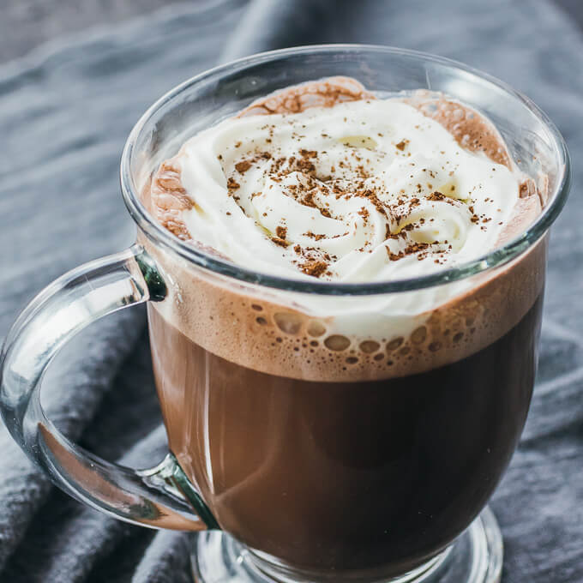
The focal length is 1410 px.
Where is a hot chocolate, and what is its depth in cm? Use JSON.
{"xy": [345, 366], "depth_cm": 26.9}
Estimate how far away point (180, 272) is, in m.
0.275
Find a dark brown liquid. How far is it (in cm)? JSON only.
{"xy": [345, 450], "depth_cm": 28.2}
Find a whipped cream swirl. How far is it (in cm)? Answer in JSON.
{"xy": [342, 194], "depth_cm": 30.0}
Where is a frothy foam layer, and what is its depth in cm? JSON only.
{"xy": [367, 240], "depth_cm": 28.3}
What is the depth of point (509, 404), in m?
0.297
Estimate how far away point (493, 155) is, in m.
0.318
